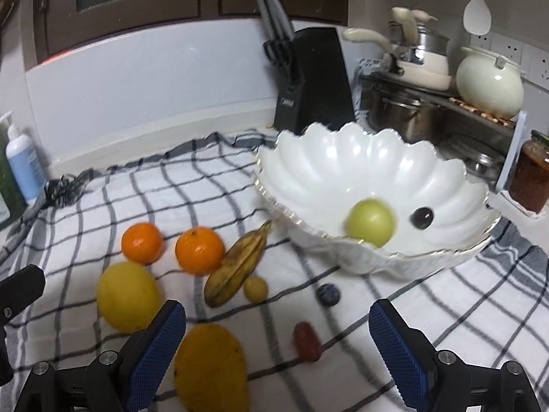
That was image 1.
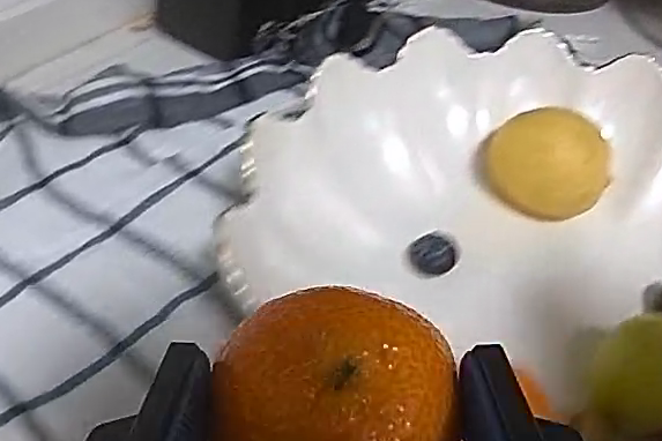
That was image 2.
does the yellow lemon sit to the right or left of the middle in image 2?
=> right
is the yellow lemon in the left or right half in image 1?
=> left
